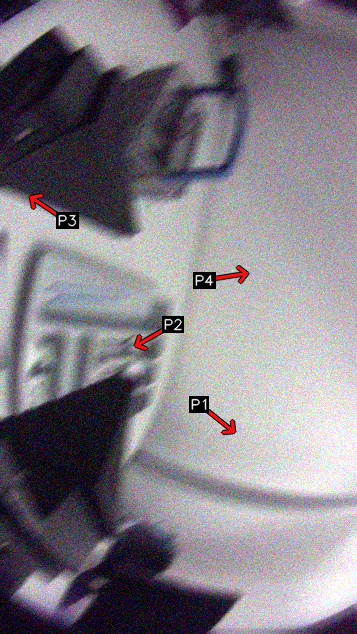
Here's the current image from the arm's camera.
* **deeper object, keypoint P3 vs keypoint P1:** keypoint P1
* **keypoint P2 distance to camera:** 19 in
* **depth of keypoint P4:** 30 in
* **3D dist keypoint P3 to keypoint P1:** 35 in
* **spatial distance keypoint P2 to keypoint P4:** 18 in
